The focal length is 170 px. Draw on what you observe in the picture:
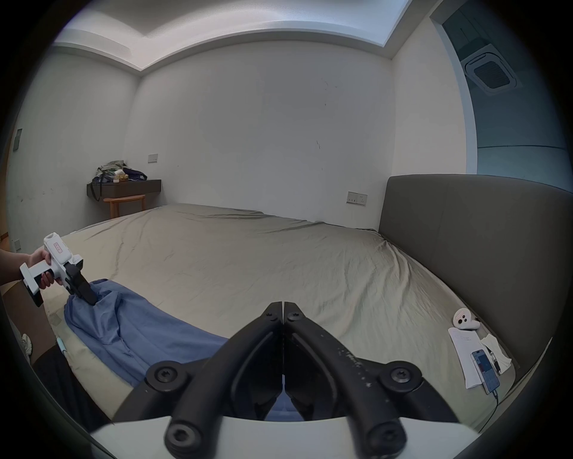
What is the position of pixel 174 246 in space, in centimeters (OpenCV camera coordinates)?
(-47.8, 7.2, 61.5)

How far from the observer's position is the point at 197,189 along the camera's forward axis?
1.495m

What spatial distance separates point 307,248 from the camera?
81.5 cm

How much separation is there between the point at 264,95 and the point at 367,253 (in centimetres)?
152.1

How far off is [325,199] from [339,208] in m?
0.143

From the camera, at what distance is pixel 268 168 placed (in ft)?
4.532

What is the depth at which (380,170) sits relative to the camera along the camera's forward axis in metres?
1.273

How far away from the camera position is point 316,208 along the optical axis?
1.428m

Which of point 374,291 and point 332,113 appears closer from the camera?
point 374,291

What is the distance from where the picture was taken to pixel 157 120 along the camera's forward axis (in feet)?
4.348

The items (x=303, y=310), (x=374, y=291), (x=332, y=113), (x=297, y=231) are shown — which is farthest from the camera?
(x=332, y=113)

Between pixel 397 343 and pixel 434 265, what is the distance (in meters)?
0.574

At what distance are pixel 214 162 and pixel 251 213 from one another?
629mm

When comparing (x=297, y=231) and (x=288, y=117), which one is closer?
(x=297, y=231)

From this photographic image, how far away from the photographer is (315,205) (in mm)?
1423

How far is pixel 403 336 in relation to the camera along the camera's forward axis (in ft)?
0.983

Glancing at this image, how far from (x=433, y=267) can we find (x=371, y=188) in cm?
89.5

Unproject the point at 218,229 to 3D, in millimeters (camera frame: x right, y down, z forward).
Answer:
(-391, -1, 915)

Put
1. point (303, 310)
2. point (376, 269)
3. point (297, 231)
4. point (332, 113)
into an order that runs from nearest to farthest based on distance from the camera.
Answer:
point (303, 310) → point (376, 269) → point (297, 231) → point (332, 113)

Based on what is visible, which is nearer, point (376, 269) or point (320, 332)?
point (320, 332)

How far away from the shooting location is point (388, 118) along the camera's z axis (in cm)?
113.4

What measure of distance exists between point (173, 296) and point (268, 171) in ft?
4.072

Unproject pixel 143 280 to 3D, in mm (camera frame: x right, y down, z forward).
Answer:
(-425, 148, 370)
